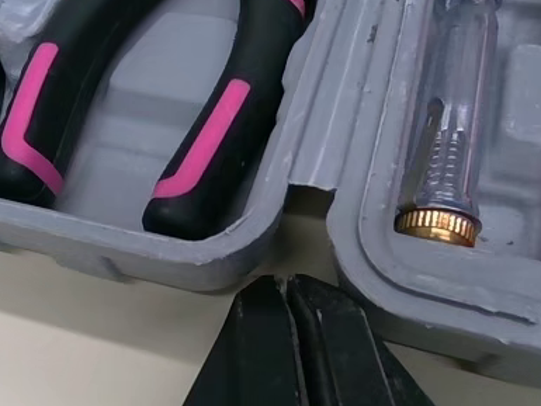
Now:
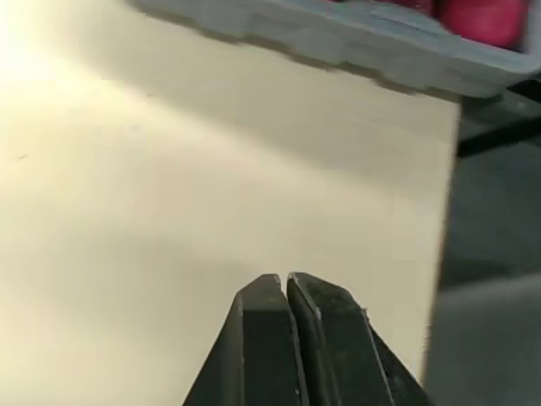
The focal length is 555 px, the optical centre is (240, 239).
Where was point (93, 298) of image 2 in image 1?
out of view
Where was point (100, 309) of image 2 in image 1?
out of view
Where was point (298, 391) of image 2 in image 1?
on the gripper
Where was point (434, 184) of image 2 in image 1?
out of view
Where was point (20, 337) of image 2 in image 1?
out of view
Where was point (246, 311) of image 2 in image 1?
on the gripper
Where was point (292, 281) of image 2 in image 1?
on the gripper
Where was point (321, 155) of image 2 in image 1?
out of view
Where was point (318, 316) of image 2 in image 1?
on the gripper
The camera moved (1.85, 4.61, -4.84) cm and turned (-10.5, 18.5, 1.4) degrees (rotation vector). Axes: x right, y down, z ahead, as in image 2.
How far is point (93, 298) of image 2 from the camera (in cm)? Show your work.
Match in image 1: out of view, so can't triangulate
Depth by eye ≈ 12.7 cm
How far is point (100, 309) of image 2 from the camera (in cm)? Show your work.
Match in image 1: out of view, so can't triangulate
Depth by eye ≈ 12.7 cm
